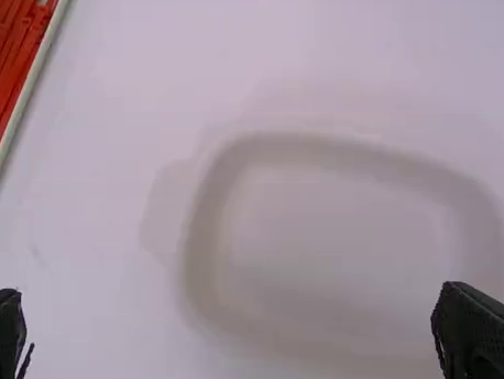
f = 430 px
Input: The tray at (41, 26) — left of the gripper or not?
Output: Yes
Input: Work out how far the gripper fingertips are from the dish at (338, 236). Use inches. Round it. Reply in plain English.
Output: The Euclidean distance from the gripper fingertips to the dish at (338, 236) is 8 inches.
Input: Distance the end effector must still advance to draw even with the tray at (41, 26)? Use inches. Round it. Reply in plain English.
Output: The axial distance from the jaws to the tray at (41, 26) is 11 inches.
